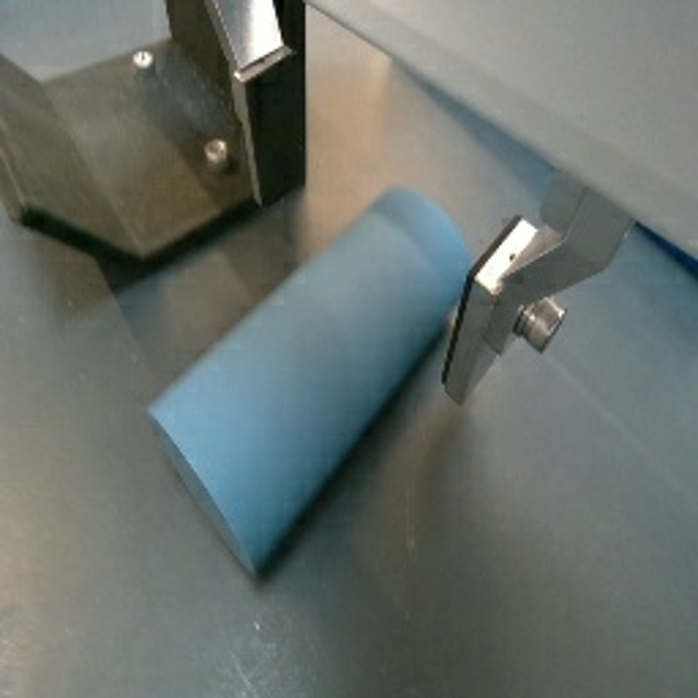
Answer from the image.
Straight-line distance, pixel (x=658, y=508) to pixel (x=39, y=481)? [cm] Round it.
18 centimetres

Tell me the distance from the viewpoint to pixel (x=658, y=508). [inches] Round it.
5 inches

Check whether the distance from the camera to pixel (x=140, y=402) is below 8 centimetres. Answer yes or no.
no

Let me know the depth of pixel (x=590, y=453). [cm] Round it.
14 centimetres

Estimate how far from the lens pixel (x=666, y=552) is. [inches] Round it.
5 inches

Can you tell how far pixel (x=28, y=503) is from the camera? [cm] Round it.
12 centimetres

